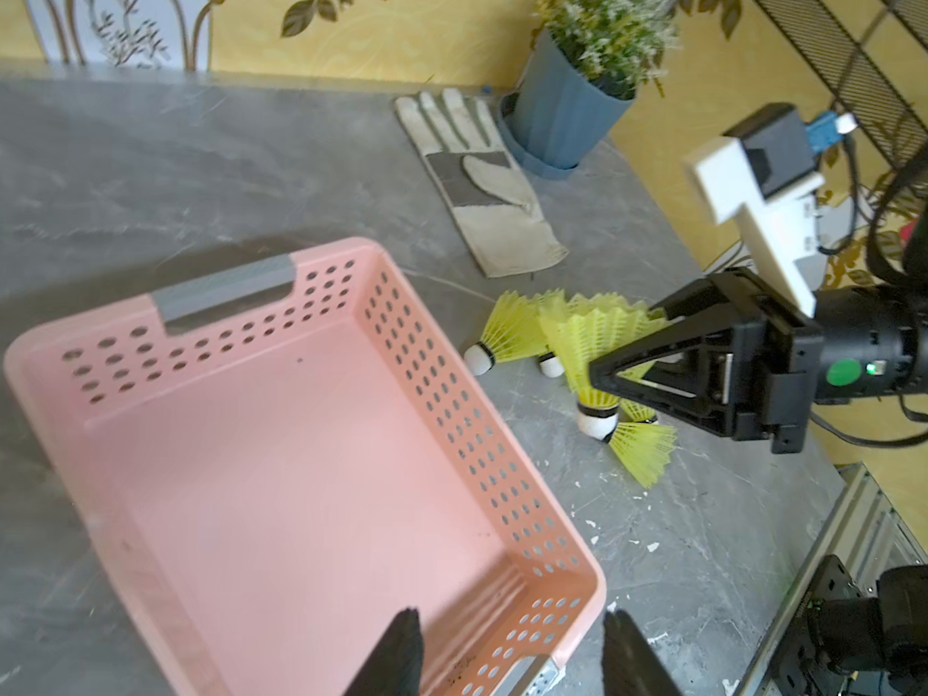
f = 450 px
How long does the white glove measure from end to end? Round it. -> 25 cm
In terms of depth, which comes first from the camera: the white glove or the pink perforated plastic storage box? -> The pink perforated plastic storage box
